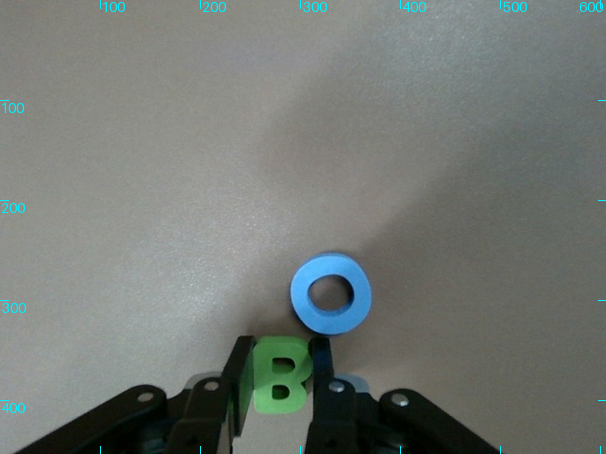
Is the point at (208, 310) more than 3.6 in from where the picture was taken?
yep
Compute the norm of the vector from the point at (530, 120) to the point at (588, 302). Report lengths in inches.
3.0
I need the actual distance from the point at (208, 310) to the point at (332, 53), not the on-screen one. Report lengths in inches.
4.7
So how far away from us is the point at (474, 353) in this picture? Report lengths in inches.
6.0
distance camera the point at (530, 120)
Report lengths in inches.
5.6
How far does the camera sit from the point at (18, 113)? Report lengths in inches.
6.2
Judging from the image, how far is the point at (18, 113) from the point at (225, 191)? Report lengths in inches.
3.8
